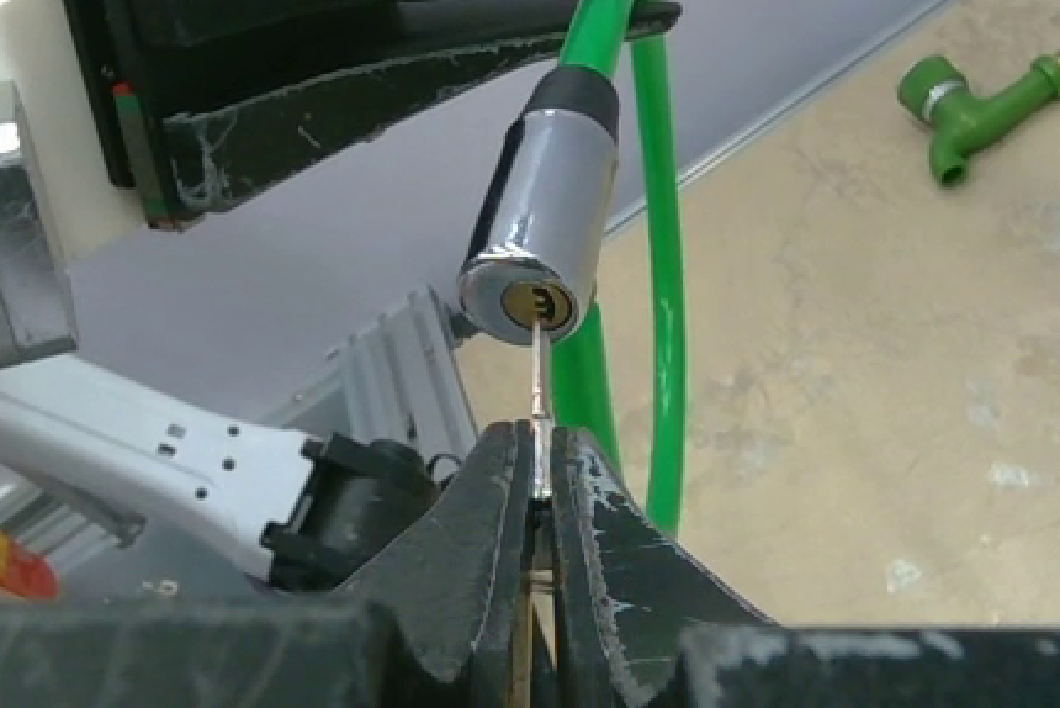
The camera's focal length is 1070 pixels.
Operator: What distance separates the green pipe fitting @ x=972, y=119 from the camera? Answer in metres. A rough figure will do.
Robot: About 0.63m.
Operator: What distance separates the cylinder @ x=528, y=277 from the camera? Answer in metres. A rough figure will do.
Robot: About 0.17m.
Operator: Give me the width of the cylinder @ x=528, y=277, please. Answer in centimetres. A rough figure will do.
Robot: About 2cm.
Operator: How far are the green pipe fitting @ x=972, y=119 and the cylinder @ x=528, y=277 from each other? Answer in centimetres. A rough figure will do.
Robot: About 53cm.
